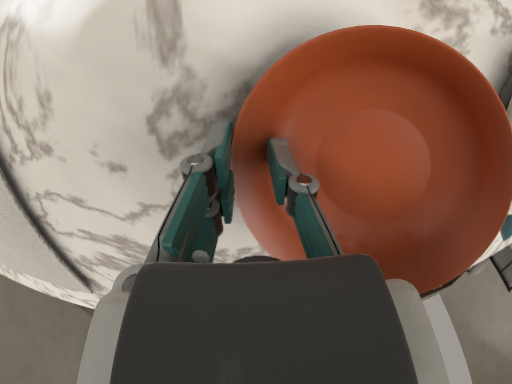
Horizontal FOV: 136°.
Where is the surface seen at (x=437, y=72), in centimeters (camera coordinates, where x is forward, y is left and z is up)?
(6.9, -9.2, 6.1)

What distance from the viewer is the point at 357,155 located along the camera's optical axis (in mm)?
140

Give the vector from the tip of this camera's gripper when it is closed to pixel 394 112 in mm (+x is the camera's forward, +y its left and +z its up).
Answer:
(-19, -92, 34)

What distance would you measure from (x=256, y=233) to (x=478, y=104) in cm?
16.6

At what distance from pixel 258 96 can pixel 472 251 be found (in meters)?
0.168

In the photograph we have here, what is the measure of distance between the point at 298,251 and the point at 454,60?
166mm

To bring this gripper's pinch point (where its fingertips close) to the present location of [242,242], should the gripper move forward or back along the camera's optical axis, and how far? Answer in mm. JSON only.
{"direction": "forward", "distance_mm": 89}

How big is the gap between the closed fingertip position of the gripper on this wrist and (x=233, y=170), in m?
0.012

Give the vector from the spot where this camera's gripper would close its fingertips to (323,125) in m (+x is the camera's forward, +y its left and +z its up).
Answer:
(0.007, -0.049, 0.028)

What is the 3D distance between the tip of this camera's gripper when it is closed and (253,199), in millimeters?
33

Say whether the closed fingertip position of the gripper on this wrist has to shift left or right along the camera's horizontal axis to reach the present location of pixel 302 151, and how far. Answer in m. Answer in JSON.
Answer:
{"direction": "right", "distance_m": 0.037}

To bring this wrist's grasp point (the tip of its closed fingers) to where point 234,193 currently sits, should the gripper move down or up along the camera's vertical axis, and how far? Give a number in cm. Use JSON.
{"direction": "down", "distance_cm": 1.9}

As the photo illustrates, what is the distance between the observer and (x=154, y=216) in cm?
19.2

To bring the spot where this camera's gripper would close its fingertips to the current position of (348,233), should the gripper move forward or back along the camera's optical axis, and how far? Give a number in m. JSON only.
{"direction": "forward", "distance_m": 0.038}

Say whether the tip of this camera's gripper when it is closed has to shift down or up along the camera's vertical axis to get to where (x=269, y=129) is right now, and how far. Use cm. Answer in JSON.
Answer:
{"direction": "up", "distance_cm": 2.4}

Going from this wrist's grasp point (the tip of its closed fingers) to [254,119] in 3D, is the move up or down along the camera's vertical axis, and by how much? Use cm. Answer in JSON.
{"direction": "up", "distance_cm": 2.5}

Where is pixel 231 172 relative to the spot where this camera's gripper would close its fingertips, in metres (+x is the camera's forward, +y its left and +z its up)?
(0.000, 0.012, -0.006)

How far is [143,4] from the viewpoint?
0.084 m

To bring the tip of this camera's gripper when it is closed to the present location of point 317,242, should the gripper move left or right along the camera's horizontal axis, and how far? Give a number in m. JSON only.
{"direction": "right", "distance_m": 0.025}

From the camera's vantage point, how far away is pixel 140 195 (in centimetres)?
17.6
